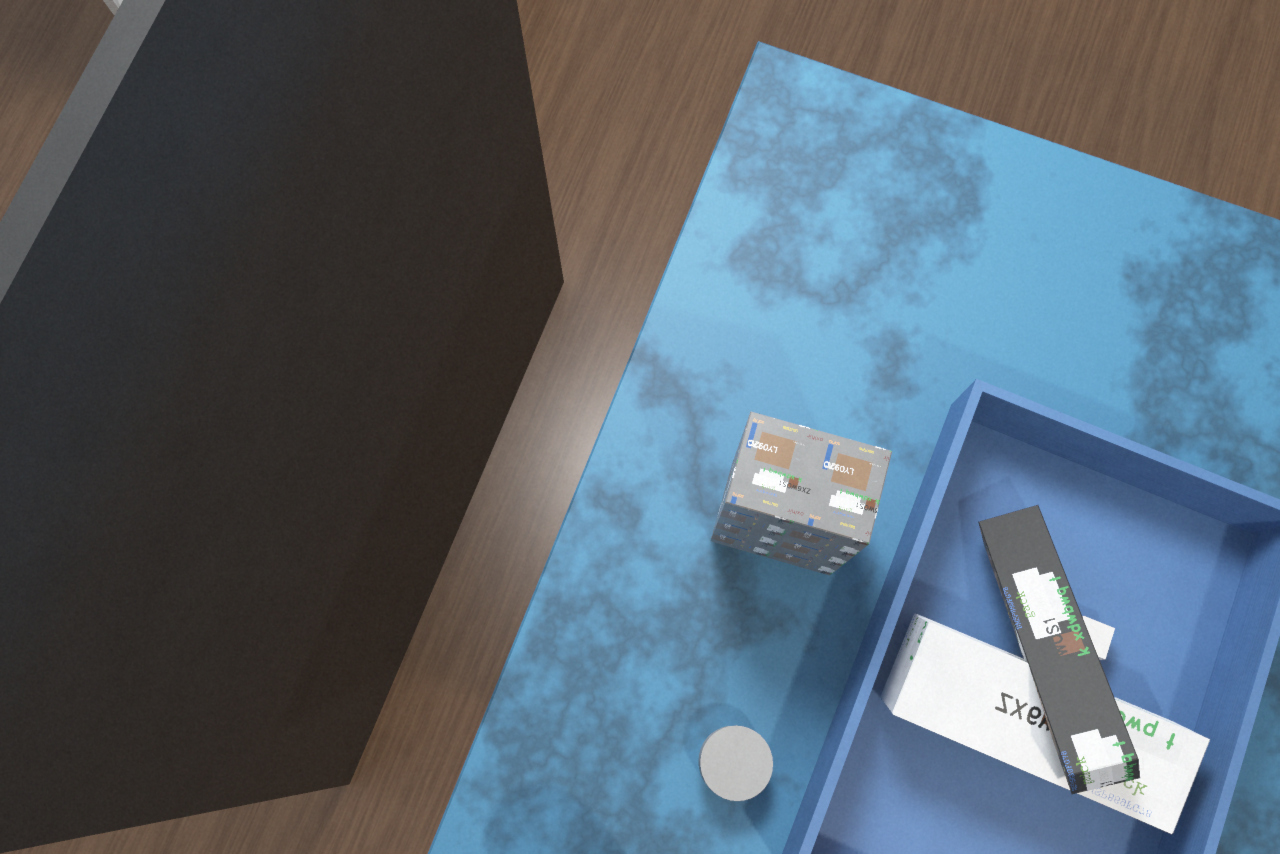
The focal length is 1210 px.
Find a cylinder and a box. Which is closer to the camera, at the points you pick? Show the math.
Cylinder: pixel (735, 763), depth: about 87.7 cm
Box: pixel (800, 495), depth: about 78.4 cm
Depths: 78.4 < 87.7
Closer to the camera: box
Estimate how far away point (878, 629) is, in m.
0.87
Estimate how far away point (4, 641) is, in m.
0.69
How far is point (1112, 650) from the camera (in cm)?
92.3
